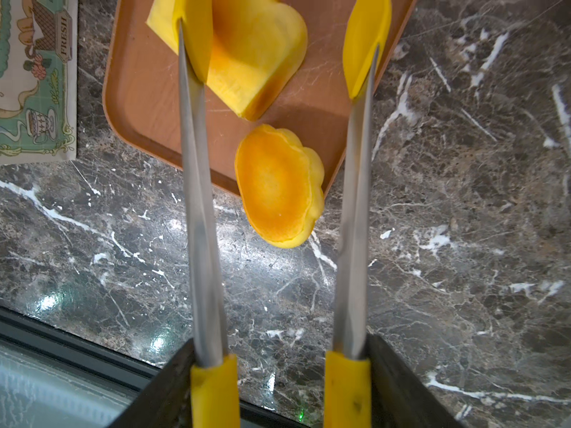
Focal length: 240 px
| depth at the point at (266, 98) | 7.1 in |
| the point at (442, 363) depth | 10.3 in |
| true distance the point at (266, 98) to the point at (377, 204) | 5.3 in |
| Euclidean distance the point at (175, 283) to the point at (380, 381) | 10.0 in |
